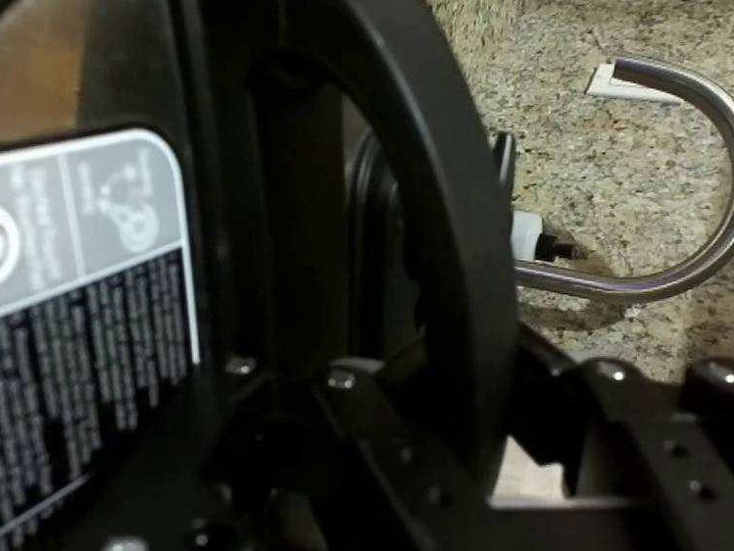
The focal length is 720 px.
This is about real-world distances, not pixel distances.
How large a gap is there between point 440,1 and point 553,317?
1.275 ft

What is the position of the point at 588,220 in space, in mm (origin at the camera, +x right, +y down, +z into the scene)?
(235, -59, 772)

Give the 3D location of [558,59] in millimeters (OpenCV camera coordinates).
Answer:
(262, -298, 997)

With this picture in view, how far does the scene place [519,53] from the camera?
40.50 inches

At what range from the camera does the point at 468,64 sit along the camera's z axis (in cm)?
94.3

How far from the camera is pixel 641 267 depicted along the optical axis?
0.716m

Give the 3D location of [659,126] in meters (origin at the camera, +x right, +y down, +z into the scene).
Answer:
(0.343, -0.175, 0.856)

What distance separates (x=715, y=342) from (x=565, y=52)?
52.2 cm

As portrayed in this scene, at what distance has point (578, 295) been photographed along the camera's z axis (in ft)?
2.121

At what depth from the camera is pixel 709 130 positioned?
2.731 ft

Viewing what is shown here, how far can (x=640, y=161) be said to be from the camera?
82.1 cm

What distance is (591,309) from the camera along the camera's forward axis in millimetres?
687

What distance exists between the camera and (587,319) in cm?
67.9

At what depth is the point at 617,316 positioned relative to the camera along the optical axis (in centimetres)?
67.5

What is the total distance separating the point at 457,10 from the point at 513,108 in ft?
0.479
